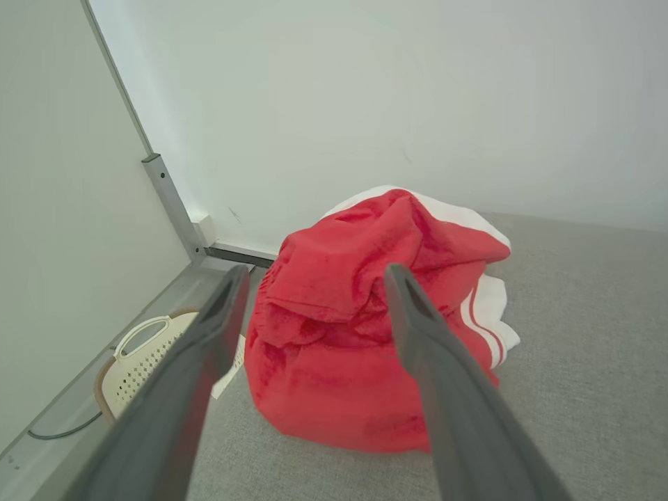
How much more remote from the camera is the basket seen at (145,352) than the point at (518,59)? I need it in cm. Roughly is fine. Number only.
17
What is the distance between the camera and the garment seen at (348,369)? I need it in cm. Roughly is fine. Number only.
25
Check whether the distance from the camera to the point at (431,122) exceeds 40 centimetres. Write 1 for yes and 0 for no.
1
